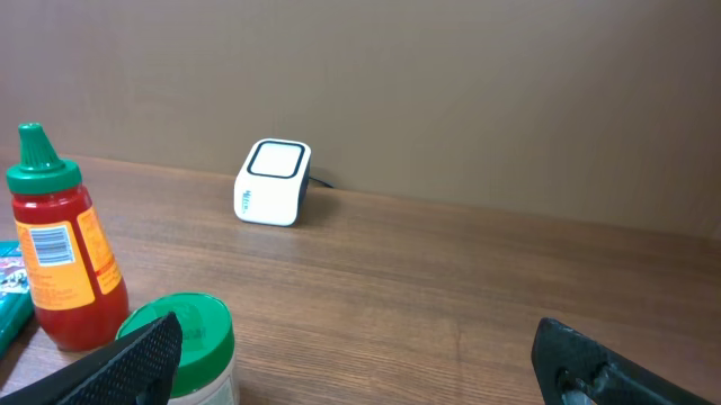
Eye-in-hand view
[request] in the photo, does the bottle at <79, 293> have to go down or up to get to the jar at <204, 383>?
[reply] down
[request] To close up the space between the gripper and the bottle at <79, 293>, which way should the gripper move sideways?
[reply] left
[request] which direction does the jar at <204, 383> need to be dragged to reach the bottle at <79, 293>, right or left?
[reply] left
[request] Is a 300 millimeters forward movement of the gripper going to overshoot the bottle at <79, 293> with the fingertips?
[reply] yes
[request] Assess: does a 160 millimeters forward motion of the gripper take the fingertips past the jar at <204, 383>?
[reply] yes
